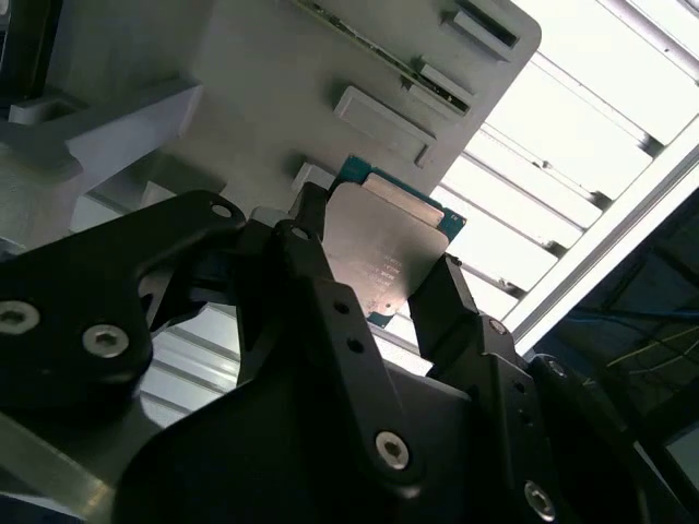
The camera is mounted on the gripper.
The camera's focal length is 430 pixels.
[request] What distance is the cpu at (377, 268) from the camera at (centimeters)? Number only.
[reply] 14.5
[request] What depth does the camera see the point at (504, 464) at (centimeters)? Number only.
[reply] 6.9
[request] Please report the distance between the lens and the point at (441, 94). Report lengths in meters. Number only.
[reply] 0.215
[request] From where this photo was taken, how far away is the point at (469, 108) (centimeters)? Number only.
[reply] 21.4
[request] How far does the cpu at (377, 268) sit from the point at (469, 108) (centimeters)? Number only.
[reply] 11.6
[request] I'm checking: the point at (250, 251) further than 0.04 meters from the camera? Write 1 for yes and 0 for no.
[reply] 1
